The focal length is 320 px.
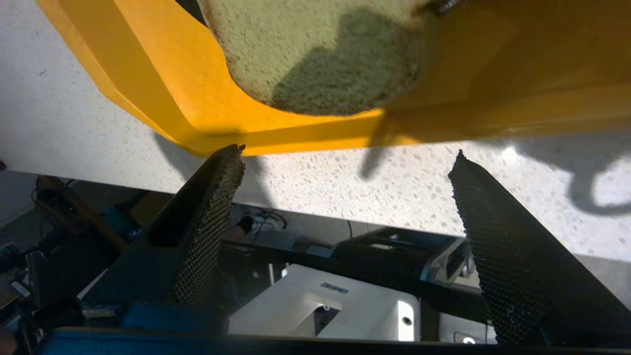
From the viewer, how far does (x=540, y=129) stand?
0.115 metres

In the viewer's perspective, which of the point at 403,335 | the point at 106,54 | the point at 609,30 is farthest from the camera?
the point at 403,335

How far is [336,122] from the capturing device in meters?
0.174

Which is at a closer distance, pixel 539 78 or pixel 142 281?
pixel 142 281

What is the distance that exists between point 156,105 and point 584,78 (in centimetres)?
24.3

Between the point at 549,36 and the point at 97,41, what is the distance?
0.245 m

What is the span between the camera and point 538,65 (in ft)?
0.378

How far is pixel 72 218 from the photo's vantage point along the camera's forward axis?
915mm

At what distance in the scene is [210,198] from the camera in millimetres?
93

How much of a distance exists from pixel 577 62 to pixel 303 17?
95 mm

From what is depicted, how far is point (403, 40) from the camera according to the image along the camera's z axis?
0.101 metres

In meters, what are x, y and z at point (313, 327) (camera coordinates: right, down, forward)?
(-0.003, 0.184, 0.394)

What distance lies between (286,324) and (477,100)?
12.48 inches

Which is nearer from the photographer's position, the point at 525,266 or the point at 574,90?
the point at 525,266

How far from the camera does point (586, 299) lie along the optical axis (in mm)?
69

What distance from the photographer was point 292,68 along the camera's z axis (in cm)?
11.9

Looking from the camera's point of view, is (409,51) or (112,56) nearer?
(409,51)

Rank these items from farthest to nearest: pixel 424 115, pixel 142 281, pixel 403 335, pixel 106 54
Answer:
pixel 403 335, pixel 106 54, pixel 424 115, pixel 142 281

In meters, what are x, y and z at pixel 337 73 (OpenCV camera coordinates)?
(0.008, -0.038, 0.115)

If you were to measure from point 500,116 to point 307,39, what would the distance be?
0.080 m

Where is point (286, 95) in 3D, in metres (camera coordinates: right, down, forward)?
(-0.012, -0.033, 0.127)

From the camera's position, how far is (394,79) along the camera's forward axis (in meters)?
0.109

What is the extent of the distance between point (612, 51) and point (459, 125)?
5.1cm
